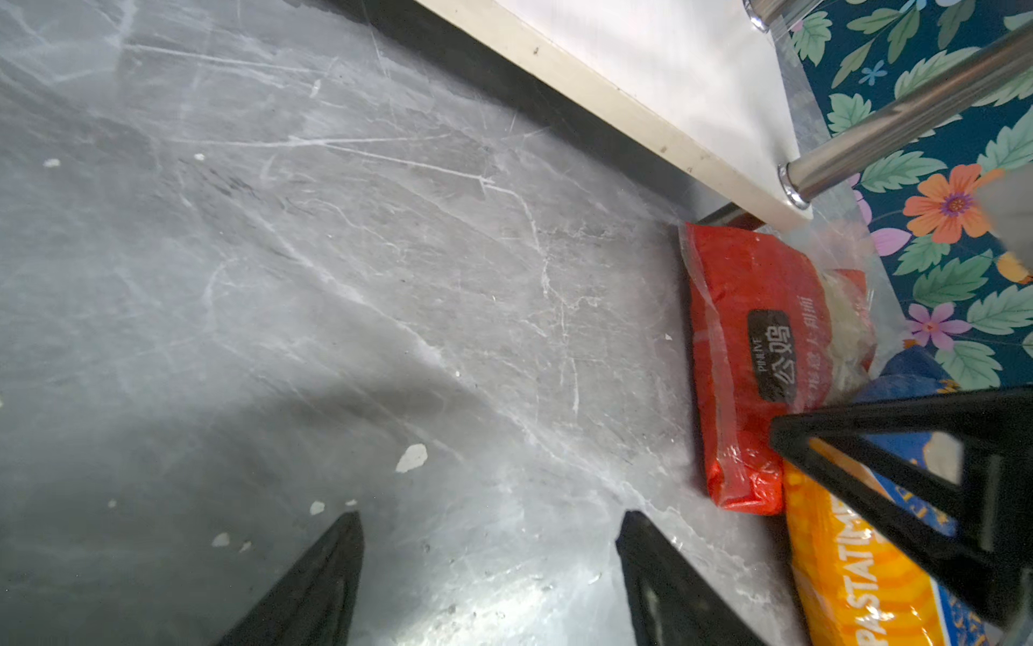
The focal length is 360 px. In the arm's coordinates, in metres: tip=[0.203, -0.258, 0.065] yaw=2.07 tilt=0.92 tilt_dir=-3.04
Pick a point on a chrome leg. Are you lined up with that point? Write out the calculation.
Chrome leg: at (905, 117)
Going straight down, the gripper lands at: (426, 515)
Gap right in the picture ≈ 0.195 m
Gap up in the picture ≈ 0.166 m
Picture right, in the arm's axes = (cos(yaw), sin(yaw)) = (cos(2.07), sin(2.07)) = (-0.479, 0.878)
Picture up, in the arm's axes = (-sin(yaw), cos(yaw)) = (-0.878, -0.479)
Move = gap right × picture right + gap up × picture up = 0.195 × (-0.479, 0.878) + 0.166 × (-0.878, -0.479) = (-0.239, 0.092) m
Goal = tip + move = (0.203, -0.258) + (-0.239, 0.092) = (-0.036, -0.166) m
Length of the move = √((-0.239)² + 0.092²) = 0.256 m
Lined up (within 0.02 m)? 0.256 ≥ 0.02, so no
